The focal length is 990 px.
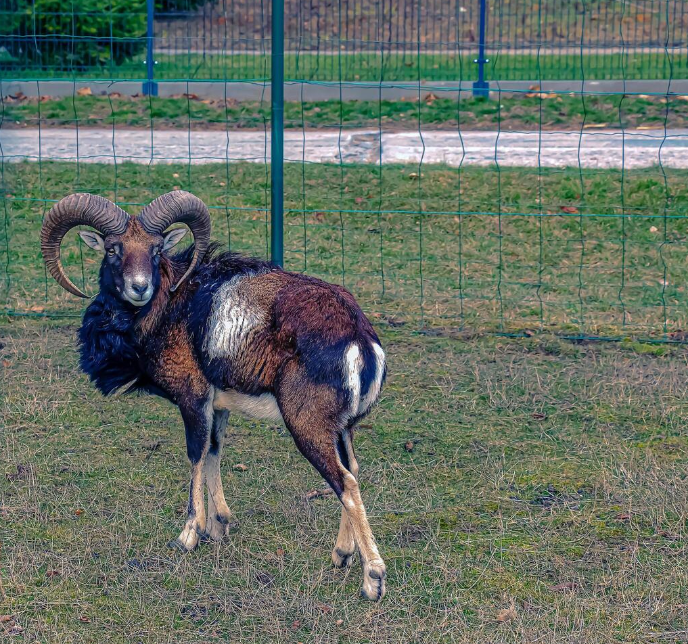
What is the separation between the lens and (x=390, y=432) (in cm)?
592

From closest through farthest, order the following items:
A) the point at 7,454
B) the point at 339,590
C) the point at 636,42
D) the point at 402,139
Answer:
the point at 339,590, the point at 7,454, the point at 402,139, the point at 636,42

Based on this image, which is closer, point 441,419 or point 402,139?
point 441,419

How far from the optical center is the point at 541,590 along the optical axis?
4296mm

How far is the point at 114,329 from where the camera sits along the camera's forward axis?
485cm

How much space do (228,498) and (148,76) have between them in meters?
11.1

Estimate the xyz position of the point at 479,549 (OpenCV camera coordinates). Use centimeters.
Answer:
(63, 106, 463)

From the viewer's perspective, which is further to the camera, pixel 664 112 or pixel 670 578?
pixel 664 112

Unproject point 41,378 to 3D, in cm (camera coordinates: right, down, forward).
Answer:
(-199, 37, 655)

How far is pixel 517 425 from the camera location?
19.6ft

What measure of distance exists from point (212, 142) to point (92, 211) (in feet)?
27.2

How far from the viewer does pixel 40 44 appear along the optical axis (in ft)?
50.3

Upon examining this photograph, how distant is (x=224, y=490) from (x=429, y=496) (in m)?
1.08

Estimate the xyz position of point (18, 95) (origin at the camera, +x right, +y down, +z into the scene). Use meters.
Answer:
(-4.91, -3.41, 15.00)

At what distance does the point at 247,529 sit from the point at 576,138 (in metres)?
9.43

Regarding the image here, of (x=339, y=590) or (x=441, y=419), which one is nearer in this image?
(x=339, y=590)

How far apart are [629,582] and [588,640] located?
0.51 meters

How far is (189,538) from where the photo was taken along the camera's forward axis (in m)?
4.68

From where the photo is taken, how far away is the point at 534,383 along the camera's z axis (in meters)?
6.54

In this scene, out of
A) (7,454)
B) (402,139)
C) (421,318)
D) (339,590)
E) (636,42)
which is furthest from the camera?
(636,42)

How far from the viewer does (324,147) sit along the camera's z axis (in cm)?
1248

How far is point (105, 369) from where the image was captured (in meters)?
4.95

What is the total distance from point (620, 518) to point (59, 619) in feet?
8.77
